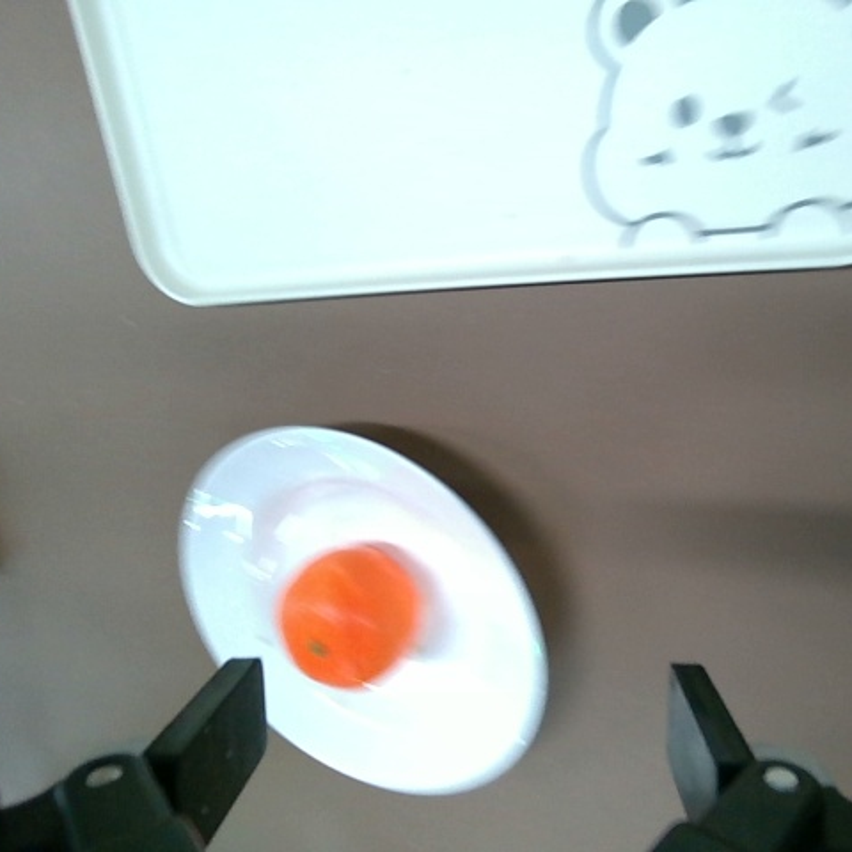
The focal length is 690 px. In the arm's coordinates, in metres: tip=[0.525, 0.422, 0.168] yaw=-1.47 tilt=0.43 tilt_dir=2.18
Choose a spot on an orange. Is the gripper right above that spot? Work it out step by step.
Orange: pixel (354, 604)
Going straight down, the gripper lands at: (627, 450)
Offset right in the picture ≈ -0.120 m
Offset up in the picture ≈ -0.078 m
Picture right, in the arm's axes = (cos(yaw), sin(yaw)) = (cos(-1.47), sin(-1.47)) = (0.101, -0.995)
Picture up, in the arm's axes = (-sin(yaw), cos(yaw)) = (0.995, 0.101)
Move = offset right × picture right + offset up × picture up = -0.120 × (0.101, -0.995) + (-0.078) × (0.995, 0.101) = (-0.090, 0.112) m
New position = tip + move = (0.525, 0.422) + (-0.090, 0.112) = (0.435, 0.534) m
Length of the move = √((-0.090)² + 0.112²) = 0.144 m
Lined up (within 0.02 m)? 0.144 ≥ 0.02, so no
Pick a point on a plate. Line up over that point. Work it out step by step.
Plate: pixel (290, 496)
Going straight down, the gripper lands at: (627, 450)
Offset right in the picture ≈ -0.183 m
Offset up in the picture ≈ -0.045 m
Picture right, in the arm's axes = (cos(yaw), sin(yaw)) = (cos(-1.47), sin(-1.47)) = (0.101, -0.995)
Picture up, in the arm's axes = (-sin(yaw), cos(yaw)) = (0.995, 0.101)
Move = offset right × picture right + offset up × picture up = -0.183 × (0.101, -0.995) + (-0.045) × (0.995, 0.101) = (-0.063, 0.178) m
New position = tip + move = (0.525, 0.422) + (-0.063, 0.178) = (0.462, 0.600) m
Length of the move = √((-0.063)² + 0.178²) = 0.189 m
Lined up to begin with (within 0.02 m)? 0.189 ≥ 0.02, so no
